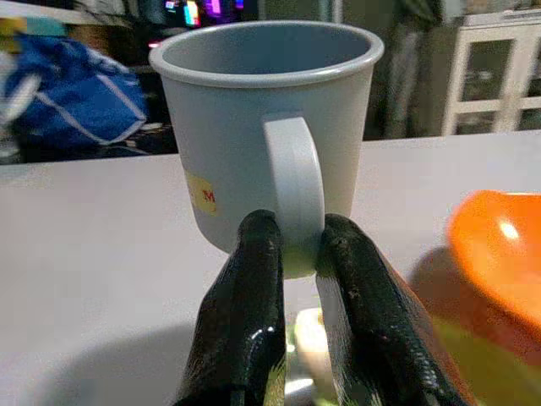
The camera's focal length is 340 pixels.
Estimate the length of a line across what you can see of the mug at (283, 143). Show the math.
True size ~ 7.5 cm
Opposite edges: (171, 121), (358, 159)
Size in the image = sqrt((358 - 171)**2 + (159 - 121)**2) = 191 px
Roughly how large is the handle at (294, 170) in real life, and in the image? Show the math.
True size ~ 4.5 cm
Opposite edges: (287, 115), (309, 273)
Size in the image = sqrt((309 - 287)**2 + (273 - 115)**2) = 160 px
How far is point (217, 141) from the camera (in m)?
0.114
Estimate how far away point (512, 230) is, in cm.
28.1
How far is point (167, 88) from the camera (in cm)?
12.1
